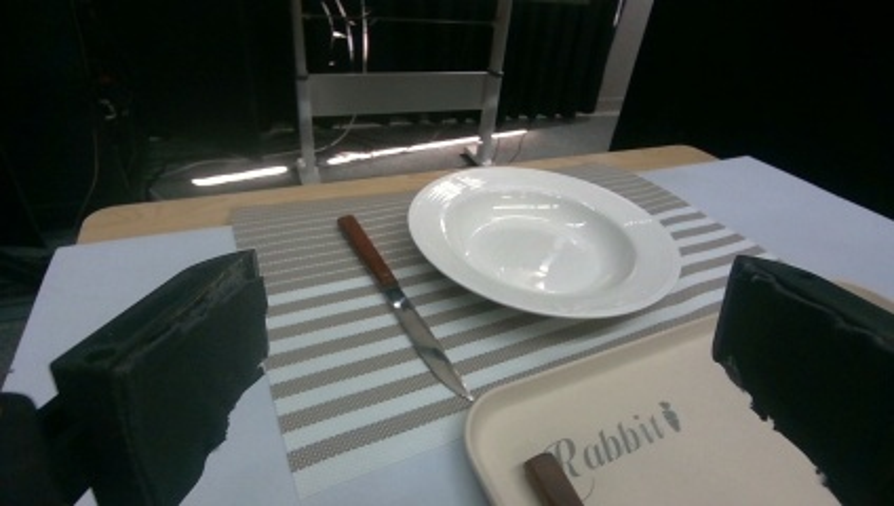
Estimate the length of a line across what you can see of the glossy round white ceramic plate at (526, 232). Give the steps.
Physical span ≈ 20.6 cm
Edges: (409, 209), (677, 276)
Span in the image = √((677 − 409)² + (276 − 209)²) = 276 px
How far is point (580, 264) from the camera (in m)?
0.379
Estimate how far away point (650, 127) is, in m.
1.435
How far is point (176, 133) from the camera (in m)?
1.736
